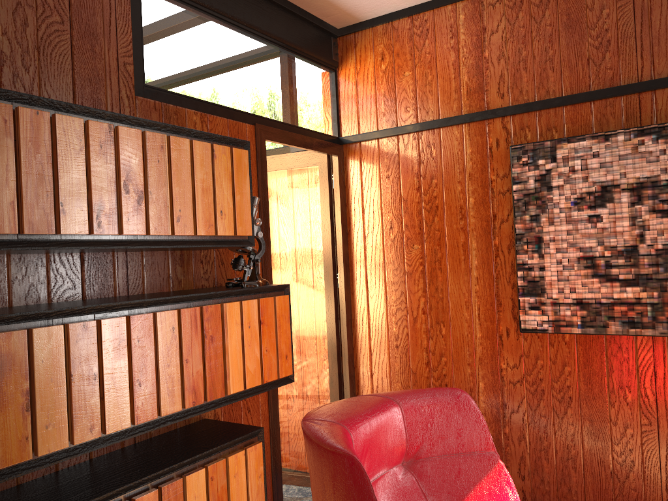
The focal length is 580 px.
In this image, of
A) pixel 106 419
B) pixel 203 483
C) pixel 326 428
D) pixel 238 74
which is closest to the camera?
pixel 326 428

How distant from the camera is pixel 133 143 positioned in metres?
1.68

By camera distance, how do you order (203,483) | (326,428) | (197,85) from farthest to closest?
(197,85) > (203,483) > (326,428)

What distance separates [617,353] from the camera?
2509 millimetres

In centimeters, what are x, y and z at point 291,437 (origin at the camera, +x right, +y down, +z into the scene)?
(-25, 108, 335)

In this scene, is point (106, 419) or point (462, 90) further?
point (462, 90)

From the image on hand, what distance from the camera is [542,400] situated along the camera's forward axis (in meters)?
2.68

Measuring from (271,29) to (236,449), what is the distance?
1.91 metres

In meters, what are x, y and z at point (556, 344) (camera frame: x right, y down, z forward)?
(1.02, 0.43, 2.65)

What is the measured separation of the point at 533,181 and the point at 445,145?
19.8 inches

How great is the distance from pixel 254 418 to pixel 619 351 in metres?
1.61

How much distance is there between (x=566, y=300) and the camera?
2549 mm

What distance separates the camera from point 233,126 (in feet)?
8.24

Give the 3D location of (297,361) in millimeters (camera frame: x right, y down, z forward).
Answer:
(-212, 637, 3331)

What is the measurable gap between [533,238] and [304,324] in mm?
1360

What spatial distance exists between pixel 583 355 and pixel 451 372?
2.11ft

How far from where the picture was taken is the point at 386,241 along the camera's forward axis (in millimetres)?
3112

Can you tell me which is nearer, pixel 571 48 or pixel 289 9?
pixel 571 48

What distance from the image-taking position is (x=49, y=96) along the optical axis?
181cm

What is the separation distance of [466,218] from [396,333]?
72cm

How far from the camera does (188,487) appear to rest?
1.79 meters

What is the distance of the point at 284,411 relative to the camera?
132 inches

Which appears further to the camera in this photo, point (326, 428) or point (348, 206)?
point (348, 206)
